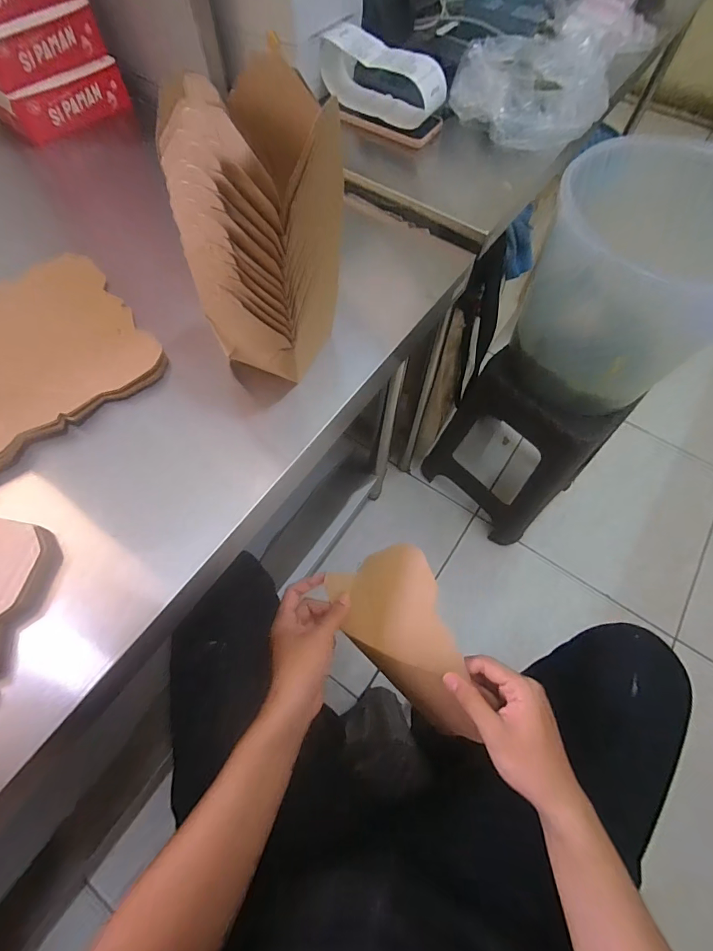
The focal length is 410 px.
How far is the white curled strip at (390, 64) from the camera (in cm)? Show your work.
Edges: (320, 46), (446, 102)
Actual span ≈ 20.7 cm
Span in pixels = sqrt((446 - 320)^2 + (102 - 46)^2) = 138 px
Depth = focal length * actual span / span in pixels = 410 * 20.7 / 138 = 61.5 cm
